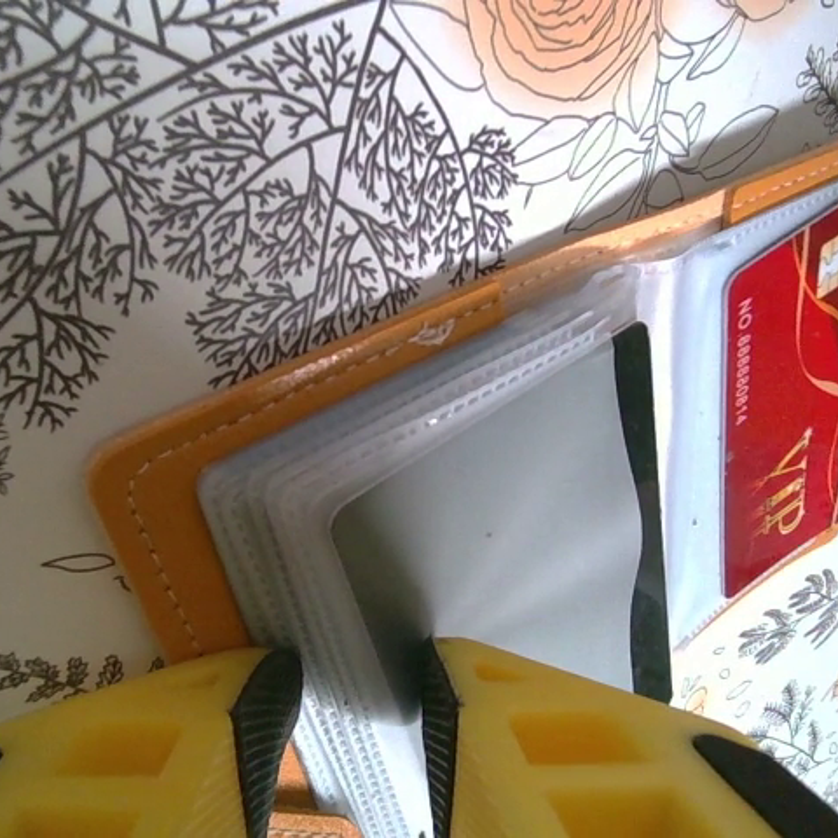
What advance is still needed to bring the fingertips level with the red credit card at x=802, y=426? 5.0 cm
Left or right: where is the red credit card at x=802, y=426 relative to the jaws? right
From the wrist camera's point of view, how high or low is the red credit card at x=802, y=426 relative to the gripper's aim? 1.2 cm up
